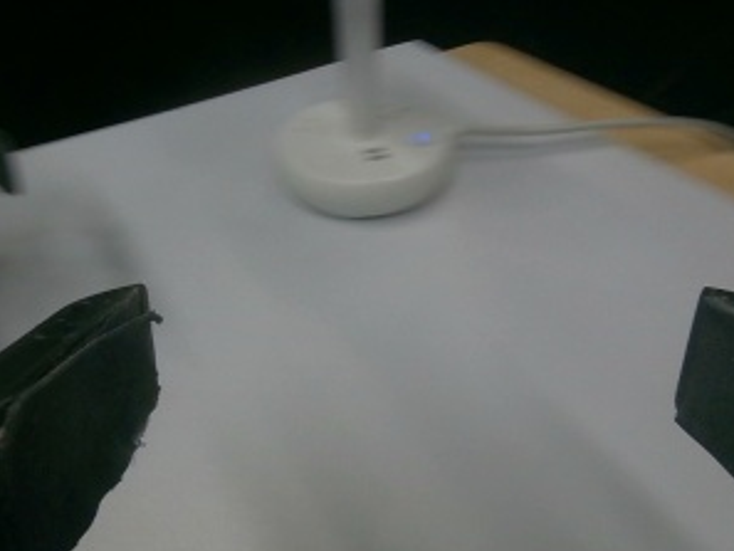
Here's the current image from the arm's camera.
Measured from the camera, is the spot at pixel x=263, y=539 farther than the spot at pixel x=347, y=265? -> no
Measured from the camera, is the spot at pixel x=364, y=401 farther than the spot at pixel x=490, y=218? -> no
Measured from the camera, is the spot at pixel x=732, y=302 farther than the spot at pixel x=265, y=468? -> no
